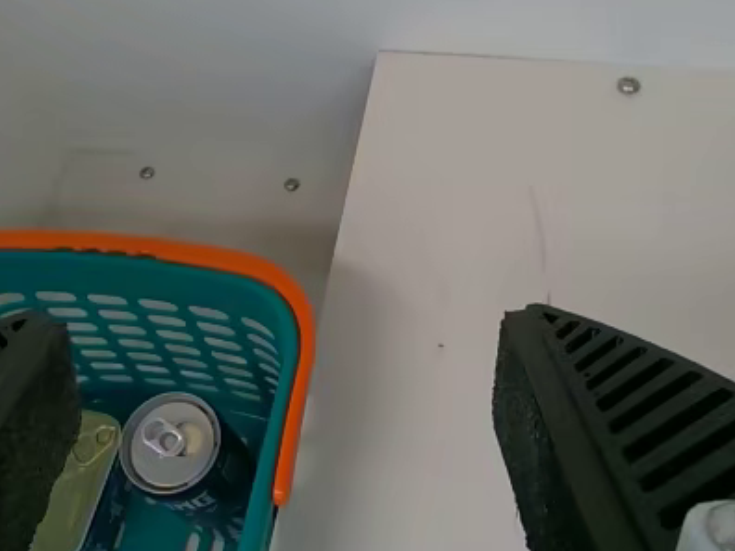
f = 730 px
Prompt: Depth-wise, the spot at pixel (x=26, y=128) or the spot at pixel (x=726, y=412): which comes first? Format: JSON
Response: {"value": "spot at pixel (x=726, y=412)"}

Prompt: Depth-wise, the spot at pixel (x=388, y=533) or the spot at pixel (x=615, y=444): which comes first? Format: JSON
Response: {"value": "spot at pixel (x=615, y=444)"}

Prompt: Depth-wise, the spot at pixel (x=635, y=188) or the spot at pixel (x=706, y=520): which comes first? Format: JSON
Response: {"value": "spot at pixel (x=706, y=520)"}

